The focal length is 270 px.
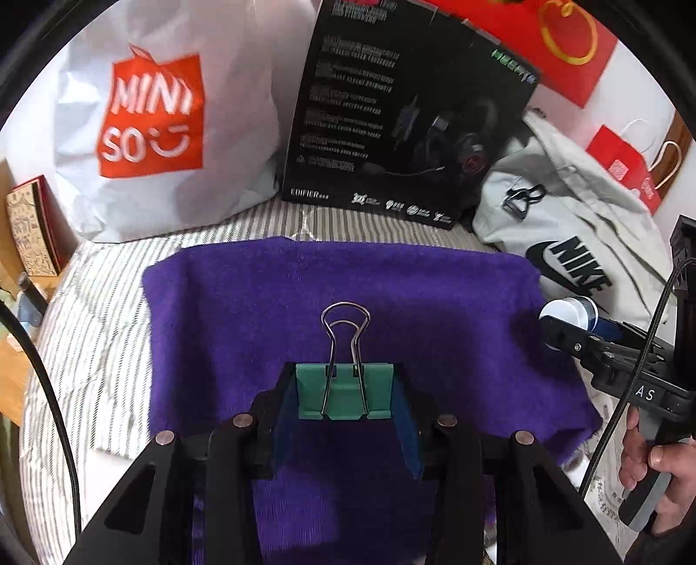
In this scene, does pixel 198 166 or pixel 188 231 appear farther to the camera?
pixel 188 231

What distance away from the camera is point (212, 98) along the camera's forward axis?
10.3cm

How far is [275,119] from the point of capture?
0.181m

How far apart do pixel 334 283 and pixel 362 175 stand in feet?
0.397

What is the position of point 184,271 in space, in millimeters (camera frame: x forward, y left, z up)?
(149, 103, 20)

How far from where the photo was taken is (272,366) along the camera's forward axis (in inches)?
6.31

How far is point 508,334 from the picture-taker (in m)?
0.226

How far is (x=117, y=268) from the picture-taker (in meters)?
0.172

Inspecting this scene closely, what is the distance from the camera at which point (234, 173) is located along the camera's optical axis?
0.610 ft

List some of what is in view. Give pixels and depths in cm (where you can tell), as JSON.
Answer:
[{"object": "striped bedding", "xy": [100, 312]}, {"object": "purple cloth", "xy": [262, 312], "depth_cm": 17.6}, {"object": "white Miniso bag", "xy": [165, 129], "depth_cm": 10.7}, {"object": "green binder clip", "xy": [343, 393], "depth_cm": 11.0}, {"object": "black headset box", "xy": [404, 112], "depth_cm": 18.6}, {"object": "cylinder", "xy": [570, 310], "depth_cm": 13.0}]

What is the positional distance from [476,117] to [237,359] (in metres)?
0.284

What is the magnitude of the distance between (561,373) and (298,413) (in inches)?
10.02

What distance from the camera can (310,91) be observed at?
16.6cm

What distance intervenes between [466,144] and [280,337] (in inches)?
9.60

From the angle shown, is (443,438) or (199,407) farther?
(199,407)

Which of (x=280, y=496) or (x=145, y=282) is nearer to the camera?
(x=280, y=496)

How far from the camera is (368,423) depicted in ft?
0.507

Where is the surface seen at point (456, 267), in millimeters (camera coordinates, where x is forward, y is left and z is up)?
(226, -101, 31)
